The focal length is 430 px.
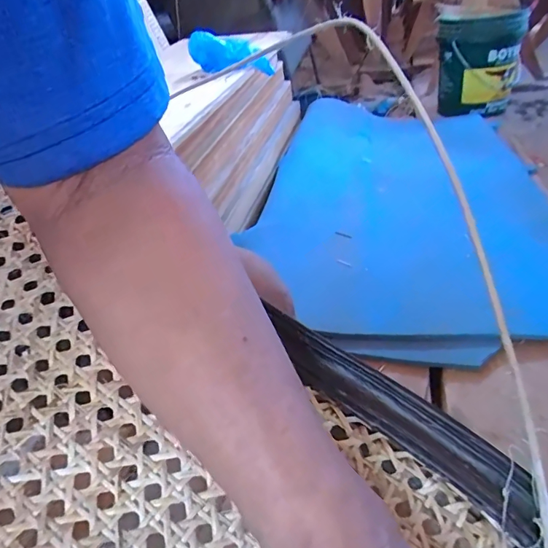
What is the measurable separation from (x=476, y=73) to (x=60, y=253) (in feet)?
5.952

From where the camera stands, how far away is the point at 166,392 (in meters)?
0.184

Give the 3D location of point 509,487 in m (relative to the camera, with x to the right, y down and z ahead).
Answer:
(0.111, 0.100, 0.201)

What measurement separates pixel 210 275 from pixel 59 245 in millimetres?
74

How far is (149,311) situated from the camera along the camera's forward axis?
0.189 meters

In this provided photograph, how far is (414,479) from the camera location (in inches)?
8.41

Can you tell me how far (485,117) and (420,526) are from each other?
1714 mm

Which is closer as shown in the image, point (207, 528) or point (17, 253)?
point (207, 528)

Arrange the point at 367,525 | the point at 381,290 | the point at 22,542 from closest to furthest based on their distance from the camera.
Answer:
the point at 367,525
the point at 22,542
the point at 381,290

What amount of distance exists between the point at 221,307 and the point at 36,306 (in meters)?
0.131

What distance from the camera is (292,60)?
5.723 feet

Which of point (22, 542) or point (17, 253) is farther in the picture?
point (17, 253)

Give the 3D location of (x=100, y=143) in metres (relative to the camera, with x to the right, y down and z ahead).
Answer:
(-0.080, -0.060, 0.202)

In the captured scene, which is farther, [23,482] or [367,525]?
[23,482]

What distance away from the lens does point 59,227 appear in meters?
0.202

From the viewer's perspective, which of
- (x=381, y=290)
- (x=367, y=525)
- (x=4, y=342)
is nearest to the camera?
(x=367, y=525)

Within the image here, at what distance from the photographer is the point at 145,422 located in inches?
8.65

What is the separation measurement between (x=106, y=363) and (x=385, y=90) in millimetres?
2318

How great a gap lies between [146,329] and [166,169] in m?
0.081

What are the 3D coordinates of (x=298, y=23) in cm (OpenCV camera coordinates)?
(9.8, -100.2, 173.9)

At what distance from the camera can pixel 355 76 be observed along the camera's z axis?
242.7 centimetres

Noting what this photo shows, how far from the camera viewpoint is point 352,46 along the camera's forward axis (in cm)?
245.3

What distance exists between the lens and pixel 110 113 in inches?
7.86
